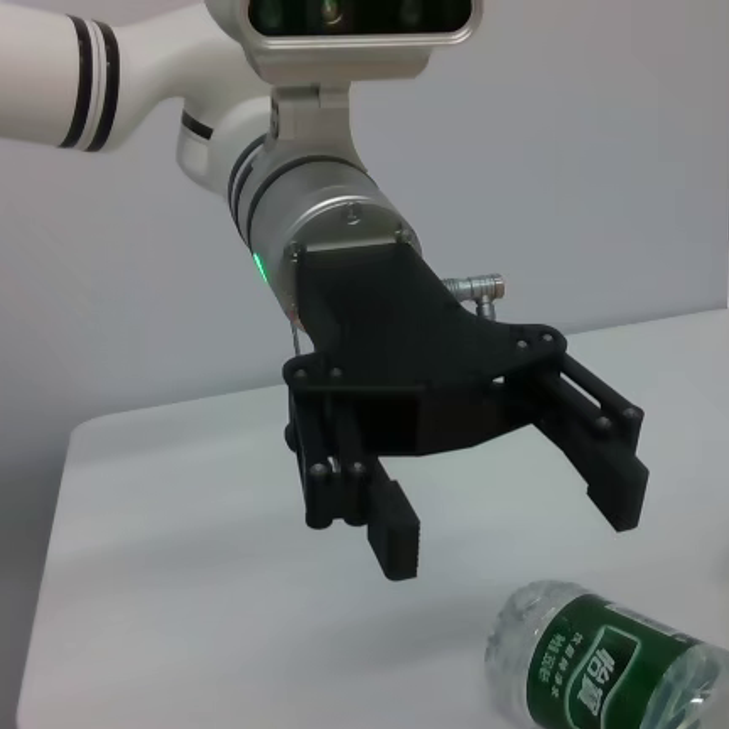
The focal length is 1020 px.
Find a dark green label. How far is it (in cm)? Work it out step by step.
Pixel: (601, 662)
Edge pixels: (541, 642), (648, 699)
Size in the image = sqrt((648 - 541)^2 + (699 - 642)^2) = 121 px
Actual size ≈ 4.9 cm
Depth = focal length * actual size / size in the image = 1020 * 4.9 / 121 = 41.3 cm
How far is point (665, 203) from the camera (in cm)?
89.9
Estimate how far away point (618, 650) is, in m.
0.393
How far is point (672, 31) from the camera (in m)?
0.844
